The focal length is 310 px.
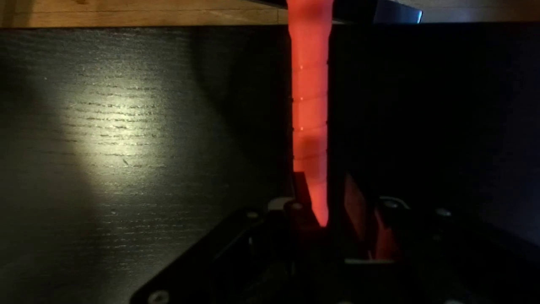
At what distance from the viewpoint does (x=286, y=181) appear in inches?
9.52

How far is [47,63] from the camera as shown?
0.694 feet

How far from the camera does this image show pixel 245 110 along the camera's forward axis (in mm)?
227

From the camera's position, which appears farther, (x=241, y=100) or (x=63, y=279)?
(x=63, y=279)

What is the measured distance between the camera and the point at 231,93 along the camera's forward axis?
0.734 feet

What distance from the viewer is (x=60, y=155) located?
22.6 cm

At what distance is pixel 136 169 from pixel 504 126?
284 mm

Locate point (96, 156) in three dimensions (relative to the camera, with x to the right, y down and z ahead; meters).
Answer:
(-0.129, 0.002, 0.228)

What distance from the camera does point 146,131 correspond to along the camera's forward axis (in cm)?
22.7

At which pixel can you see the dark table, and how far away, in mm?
(117, 139), 227 mm

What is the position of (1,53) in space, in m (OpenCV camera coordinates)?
(-0.181, -0.067, 0.208)

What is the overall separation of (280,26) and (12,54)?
18.2cm

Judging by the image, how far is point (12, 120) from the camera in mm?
218

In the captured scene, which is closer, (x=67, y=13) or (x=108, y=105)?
(x=108, y=105)

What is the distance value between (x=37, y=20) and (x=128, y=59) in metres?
0.941

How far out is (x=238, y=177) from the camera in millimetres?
239

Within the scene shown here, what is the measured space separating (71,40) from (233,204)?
16.0cm

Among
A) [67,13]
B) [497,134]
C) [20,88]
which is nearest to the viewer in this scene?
[20,88]
